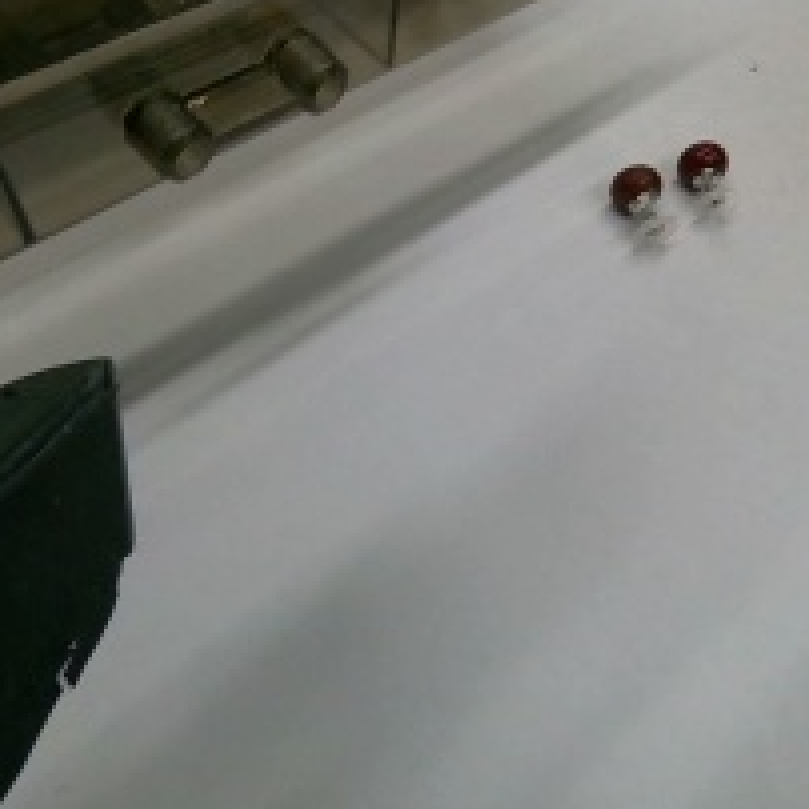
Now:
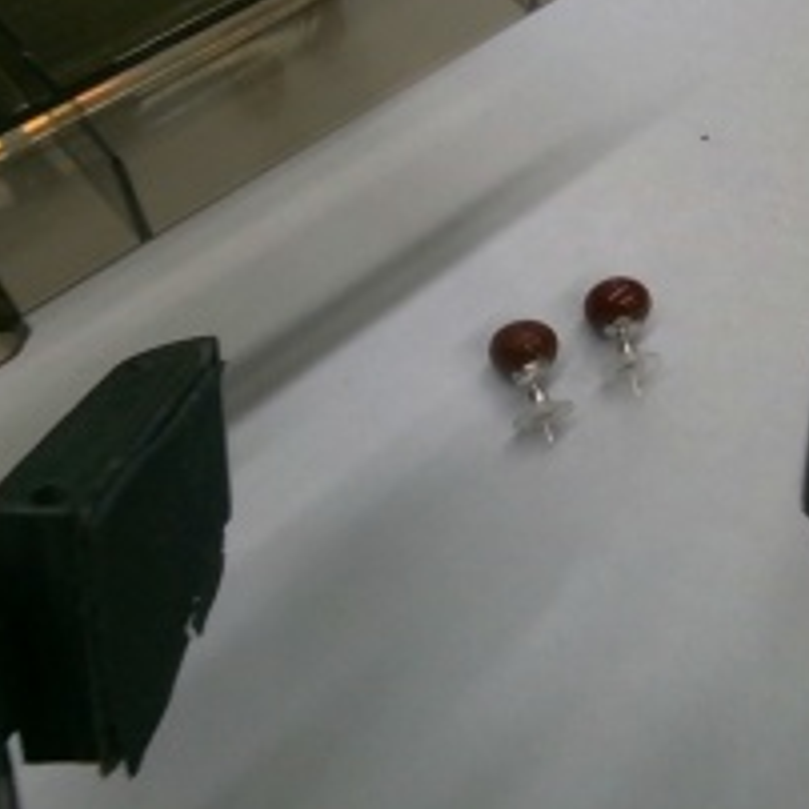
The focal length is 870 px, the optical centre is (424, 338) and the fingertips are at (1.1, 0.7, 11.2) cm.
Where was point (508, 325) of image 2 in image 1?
[626, 169]
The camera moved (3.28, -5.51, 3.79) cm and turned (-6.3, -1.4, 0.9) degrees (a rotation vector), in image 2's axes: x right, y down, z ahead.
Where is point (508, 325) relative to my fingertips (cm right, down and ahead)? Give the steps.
Same point in image 1: (626, 169)
Lens distortion: small
With the camera's turn undone = (626, 169) rotated by (6.3, 1.4, -0.9) degrees = (651, 62)
Shift in y = 62 − 325 = -263 px
Pixels from centre = 62 − 338 = -276 px
Depth = (focal length × move down − pixels from centre × move ahead) / shift = (870 × (-5.51) − (-276) × 3.79) / (-263) = (-4793.7 − (-1046.04)) / (-263) = -3747.66 / (-263) = 14.2 cm
Right of the camera = (x − centre x) × depth / focal length = (508 − 424) × 14.2 / 870 = 1.4 cm
Down from the camera = (y − centre y) × depth / focal length = (325 − 338) × 14.2 / 870 = -0.2 cm
Offset = (right, down, depth) − fingertips = (1.4, -0.2, 14.2) − (1.1, 0.7, 11.2) = (0.3, -0.9, 3.0) cm
If I closed now, would that point be between the fingertips? no
